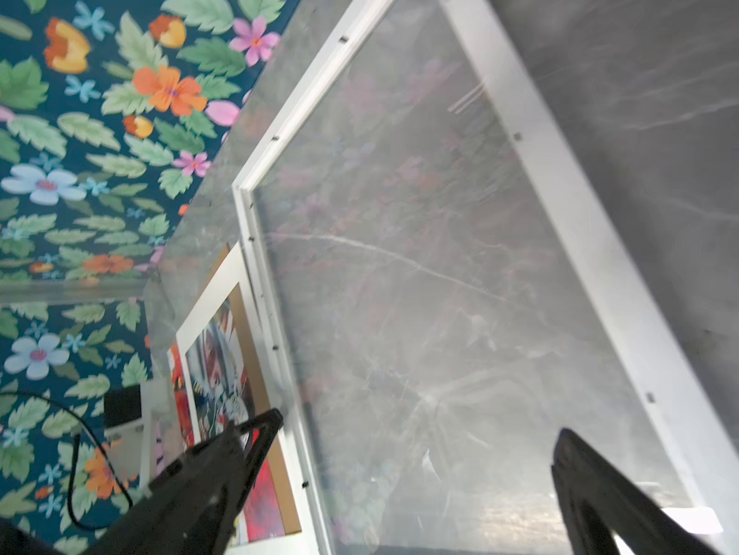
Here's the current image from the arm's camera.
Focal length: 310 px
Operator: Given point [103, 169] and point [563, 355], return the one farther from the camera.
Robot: point [103, 169]
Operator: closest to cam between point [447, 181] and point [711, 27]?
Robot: point [711, 27]
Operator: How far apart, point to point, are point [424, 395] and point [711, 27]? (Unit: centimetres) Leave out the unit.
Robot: 25.9
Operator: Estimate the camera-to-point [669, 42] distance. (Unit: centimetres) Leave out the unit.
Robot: 14.0
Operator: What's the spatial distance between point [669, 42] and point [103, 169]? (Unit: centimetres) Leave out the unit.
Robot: 70.5
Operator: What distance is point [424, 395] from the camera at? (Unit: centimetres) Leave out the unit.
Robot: 24.8
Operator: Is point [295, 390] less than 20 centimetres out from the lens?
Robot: no
